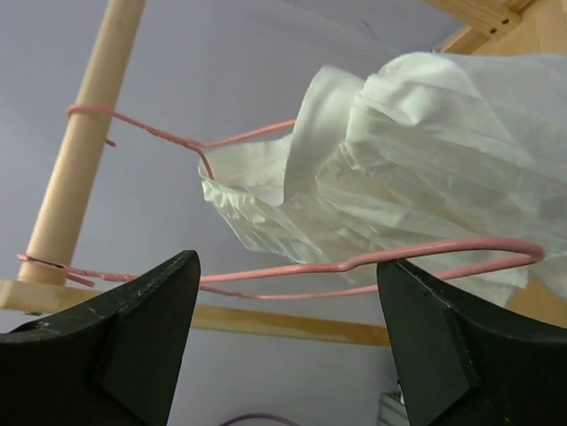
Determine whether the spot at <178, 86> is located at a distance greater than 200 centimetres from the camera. No.
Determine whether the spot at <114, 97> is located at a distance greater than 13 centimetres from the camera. Yes.
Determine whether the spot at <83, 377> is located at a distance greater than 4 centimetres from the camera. Yes.
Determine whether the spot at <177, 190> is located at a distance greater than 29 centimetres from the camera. Yes.
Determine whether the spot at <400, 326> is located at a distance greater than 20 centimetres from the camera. No.
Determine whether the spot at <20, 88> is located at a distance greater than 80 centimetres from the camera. No.
